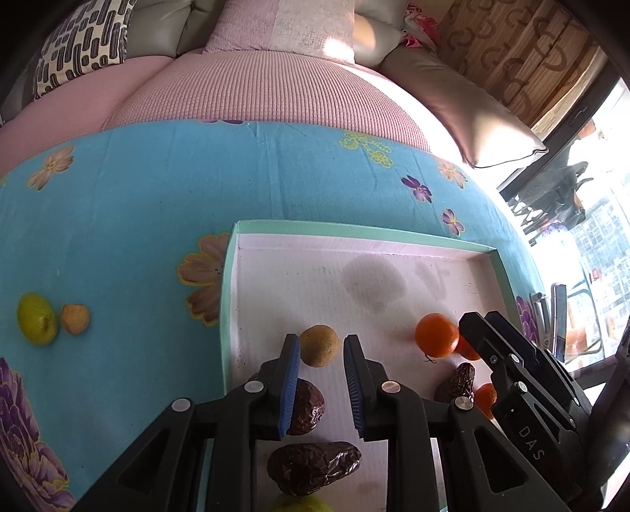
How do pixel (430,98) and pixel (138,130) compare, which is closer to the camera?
pixel (138,130)
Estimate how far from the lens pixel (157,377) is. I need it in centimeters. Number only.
11.8
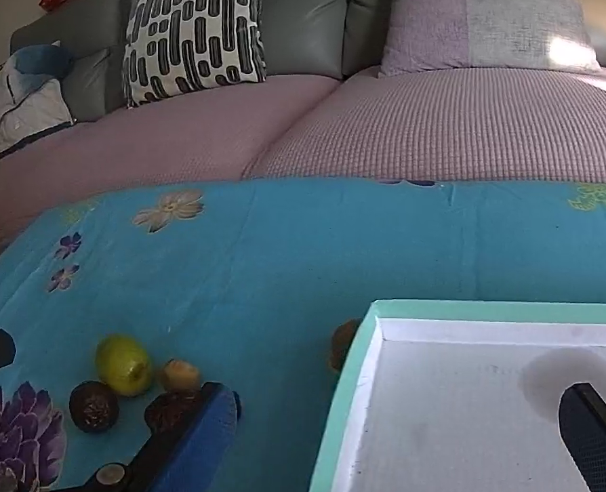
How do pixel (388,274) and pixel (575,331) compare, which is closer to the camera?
pixel (575,331)
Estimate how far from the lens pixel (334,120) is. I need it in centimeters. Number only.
53.8
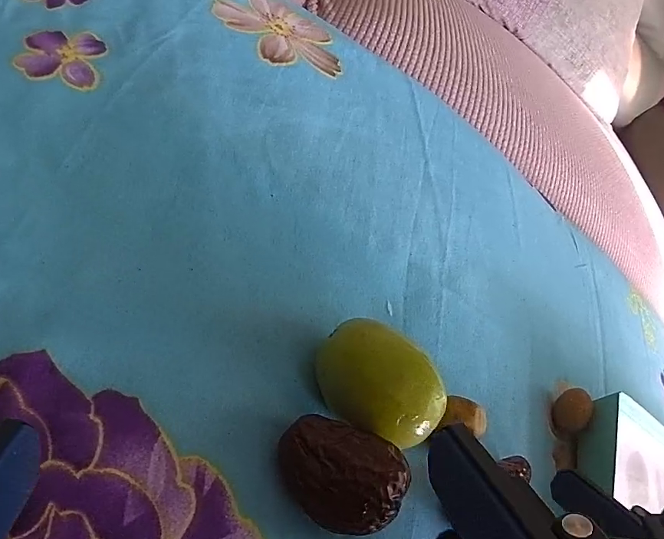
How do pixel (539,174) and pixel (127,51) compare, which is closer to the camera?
pixel (127,51)
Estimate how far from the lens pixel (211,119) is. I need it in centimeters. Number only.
19.2
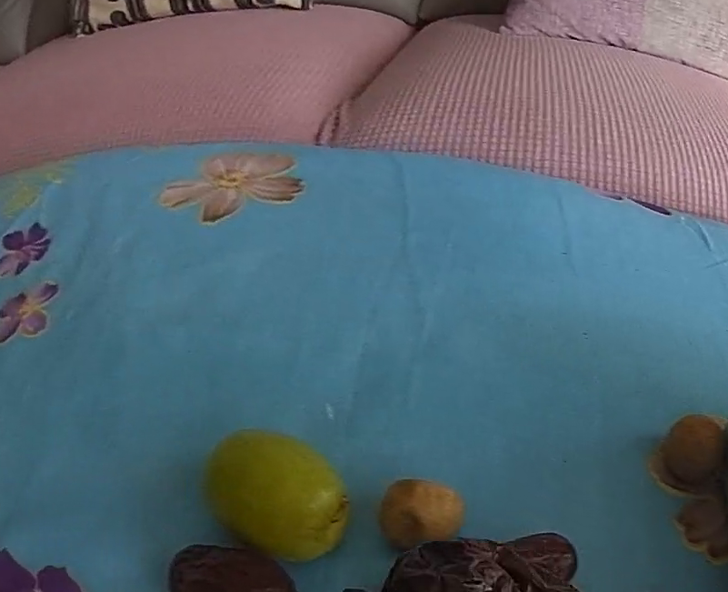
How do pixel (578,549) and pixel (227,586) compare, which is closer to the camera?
pixel (227,586)
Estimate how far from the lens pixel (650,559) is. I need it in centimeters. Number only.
15.5
